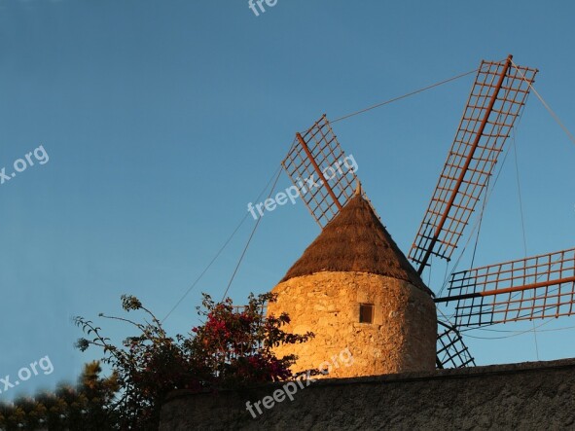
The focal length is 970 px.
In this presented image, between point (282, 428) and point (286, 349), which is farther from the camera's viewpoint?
point (286, 349)

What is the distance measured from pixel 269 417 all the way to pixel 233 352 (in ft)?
3.14

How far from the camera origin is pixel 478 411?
682 cm

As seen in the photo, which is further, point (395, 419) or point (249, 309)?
point (249, 309)

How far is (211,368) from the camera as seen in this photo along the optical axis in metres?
8.42

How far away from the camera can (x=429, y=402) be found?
7.08 metres

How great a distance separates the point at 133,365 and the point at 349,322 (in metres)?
3.80

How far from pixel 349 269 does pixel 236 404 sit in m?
4.47

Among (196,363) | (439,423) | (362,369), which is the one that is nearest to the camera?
(439,423)

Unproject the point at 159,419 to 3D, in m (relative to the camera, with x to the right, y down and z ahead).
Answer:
(-1.14, 1.82, 8.69)

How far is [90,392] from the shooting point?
17186mm

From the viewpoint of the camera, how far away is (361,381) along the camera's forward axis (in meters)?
7.43

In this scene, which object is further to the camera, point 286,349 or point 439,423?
point 286,349

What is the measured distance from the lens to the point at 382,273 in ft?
40.2

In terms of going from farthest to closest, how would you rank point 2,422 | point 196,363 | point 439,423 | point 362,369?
point 2,422, point 362,369, point 196,363, point 439,423

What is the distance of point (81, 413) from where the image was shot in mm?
9361

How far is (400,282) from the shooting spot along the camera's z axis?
40.3ft

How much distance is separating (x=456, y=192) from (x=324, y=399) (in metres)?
9.36

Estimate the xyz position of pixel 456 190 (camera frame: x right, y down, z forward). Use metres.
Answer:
(2.88, -0.43, 16.38)

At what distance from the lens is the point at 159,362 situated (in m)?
8.41

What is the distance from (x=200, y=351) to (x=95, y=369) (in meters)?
13.1

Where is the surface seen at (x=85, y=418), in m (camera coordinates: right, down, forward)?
(-1.86, 1.87, 8.99)

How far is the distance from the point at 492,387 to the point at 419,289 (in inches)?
227
